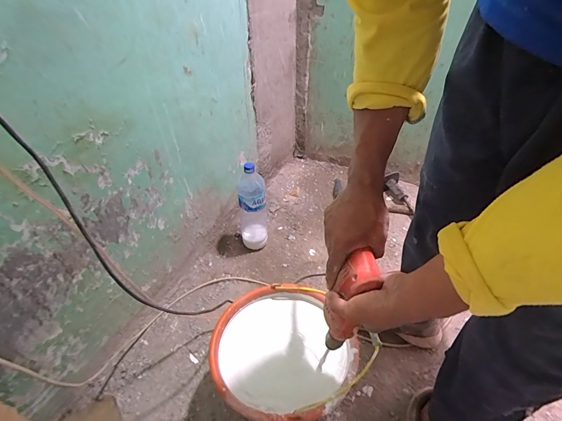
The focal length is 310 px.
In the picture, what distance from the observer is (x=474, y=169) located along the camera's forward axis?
455 mm

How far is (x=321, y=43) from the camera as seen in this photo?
1120 millimetres

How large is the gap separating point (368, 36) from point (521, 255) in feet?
0.885

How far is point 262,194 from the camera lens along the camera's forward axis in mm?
927

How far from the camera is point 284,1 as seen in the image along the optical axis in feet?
3.299

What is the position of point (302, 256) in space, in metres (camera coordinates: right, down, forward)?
(0.073, 0.155, 1.045)

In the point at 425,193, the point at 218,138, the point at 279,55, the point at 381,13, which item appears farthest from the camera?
the point at 279,55

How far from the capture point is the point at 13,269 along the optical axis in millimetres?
513

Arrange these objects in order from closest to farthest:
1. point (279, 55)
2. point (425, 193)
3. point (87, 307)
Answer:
point (425, 193) → point (87, 307) → point (279, 55)

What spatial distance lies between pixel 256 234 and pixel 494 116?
0.756m

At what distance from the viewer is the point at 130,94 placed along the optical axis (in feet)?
2.008

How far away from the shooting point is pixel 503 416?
1.653 feet

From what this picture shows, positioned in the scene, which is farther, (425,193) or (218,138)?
(218,138)

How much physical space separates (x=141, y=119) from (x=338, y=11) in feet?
2.549

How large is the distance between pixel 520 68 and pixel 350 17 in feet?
2.752

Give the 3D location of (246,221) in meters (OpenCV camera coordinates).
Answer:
(-0.116, 0.036, 1.031)

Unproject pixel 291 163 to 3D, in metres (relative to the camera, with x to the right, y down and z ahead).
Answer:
(0.047, -0.216, 1.410)

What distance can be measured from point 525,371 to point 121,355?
0.836 metres

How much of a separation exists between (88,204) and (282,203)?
0.743 m

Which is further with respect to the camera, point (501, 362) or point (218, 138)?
point (218, 138)

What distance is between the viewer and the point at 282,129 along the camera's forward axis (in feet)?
4.134

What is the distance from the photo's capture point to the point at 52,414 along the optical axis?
661 millimetres

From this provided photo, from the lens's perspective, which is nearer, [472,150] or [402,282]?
[402,282]
